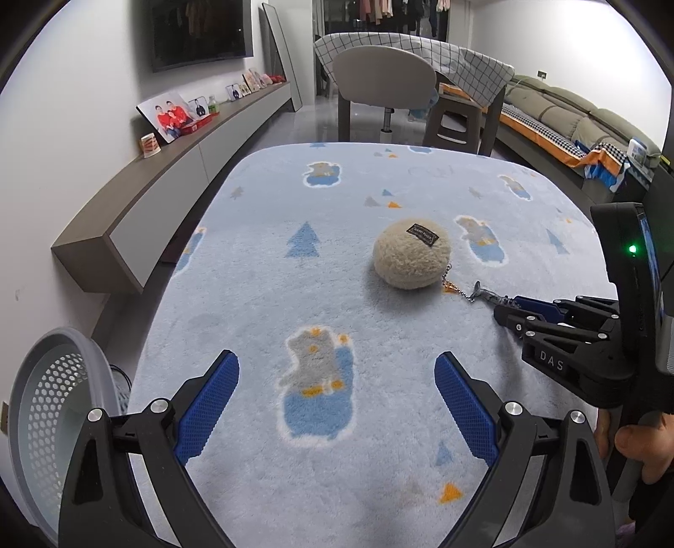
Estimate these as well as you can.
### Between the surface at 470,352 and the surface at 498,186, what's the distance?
343 mm

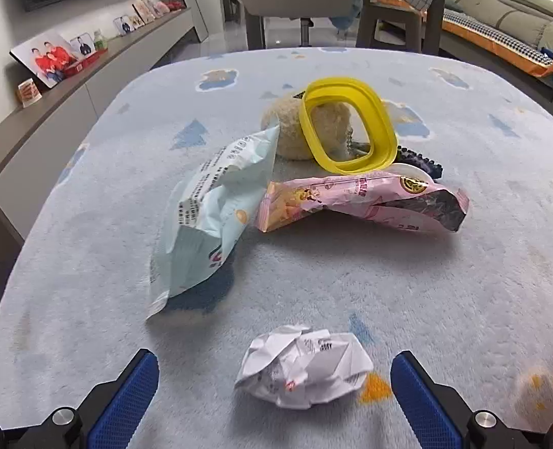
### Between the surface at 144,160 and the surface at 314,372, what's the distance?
228 mm

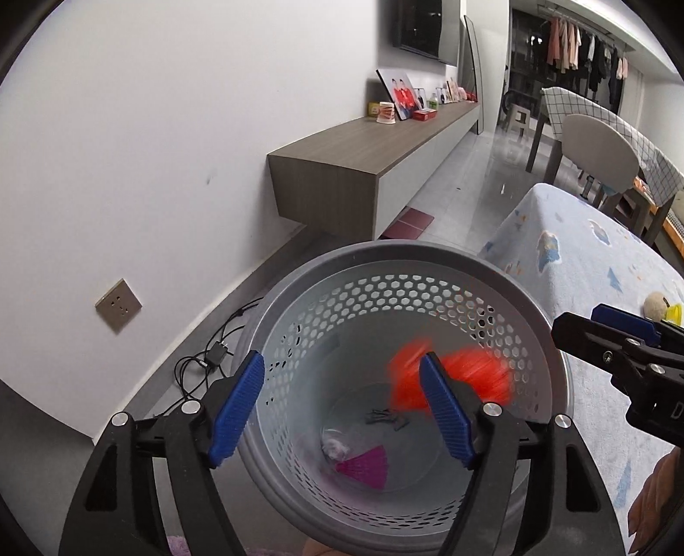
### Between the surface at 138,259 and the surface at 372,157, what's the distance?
583 mm

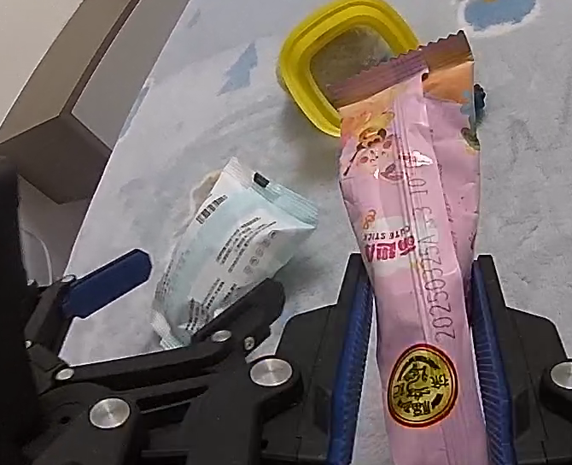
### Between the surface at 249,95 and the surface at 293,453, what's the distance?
330 mm

